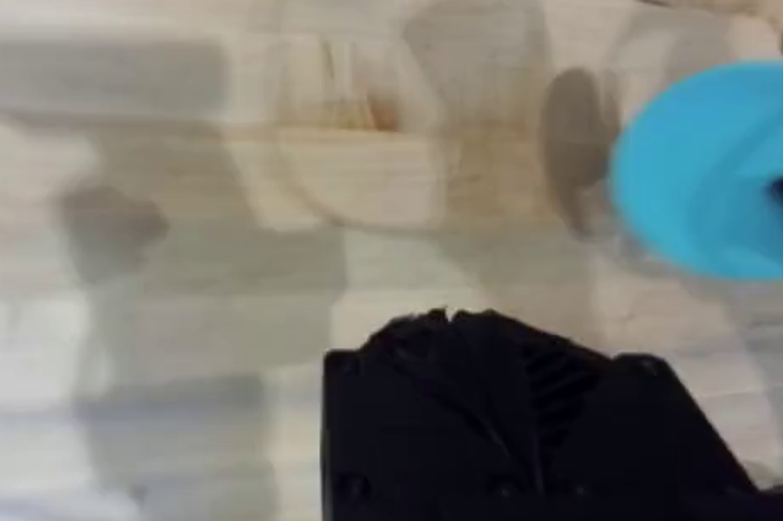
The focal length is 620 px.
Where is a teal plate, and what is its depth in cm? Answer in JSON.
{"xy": [728, 163], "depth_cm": 29.9}
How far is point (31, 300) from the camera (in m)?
0.295
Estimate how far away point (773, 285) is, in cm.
49.2
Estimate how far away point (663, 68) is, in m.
0.405
